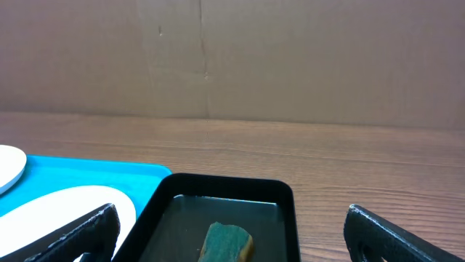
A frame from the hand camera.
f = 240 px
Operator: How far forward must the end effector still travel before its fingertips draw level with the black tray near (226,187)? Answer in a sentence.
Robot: For the fingertips to be even with the black tray near (226,187), the arm must advance 21.1 centimetres.
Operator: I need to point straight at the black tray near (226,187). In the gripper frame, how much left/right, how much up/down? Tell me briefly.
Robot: It's 0.8 centimetres to the left and 15.1 centimetres down.
